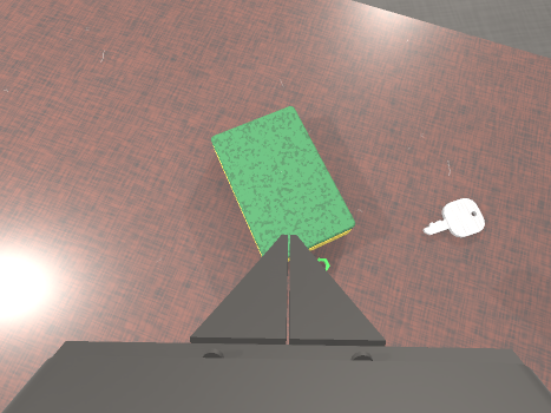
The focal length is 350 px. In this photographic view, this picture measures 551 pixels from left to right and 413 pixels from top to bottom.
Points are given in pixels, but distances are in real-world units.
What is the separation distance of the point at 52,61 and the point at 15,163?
94 mm

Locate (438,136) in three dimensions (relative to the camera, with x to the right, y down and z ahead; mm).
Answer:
(133, -57, 277)

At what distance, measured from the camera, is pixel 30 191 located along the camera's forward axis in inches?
10.49

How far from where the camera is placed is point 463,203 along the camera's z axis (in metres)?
0.257

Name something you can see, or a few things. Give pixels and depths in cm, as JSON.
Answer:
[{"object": "sponge", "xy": [282, 182], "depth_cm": 24.1}, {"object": "key", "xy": [458, 218], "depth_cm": 25.4}]

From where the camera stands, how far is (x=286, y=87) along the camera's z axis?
29.1 centimetres

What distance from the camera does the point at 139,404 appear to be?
65mm

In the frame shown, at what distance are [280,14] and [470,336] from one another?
0.304 metres

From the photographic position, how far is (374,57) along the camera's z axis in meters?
0.300

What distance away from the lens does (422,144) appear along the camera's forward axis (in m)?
0.275

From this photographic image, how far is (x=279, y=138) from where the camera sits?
251 millimetres

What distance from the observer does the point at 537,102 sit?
286mm

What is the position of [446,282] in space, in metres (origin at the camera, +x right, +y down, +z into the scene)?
(0.123, 0.054, 0.244)

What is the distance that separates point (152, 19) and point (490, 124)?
1.004 feet
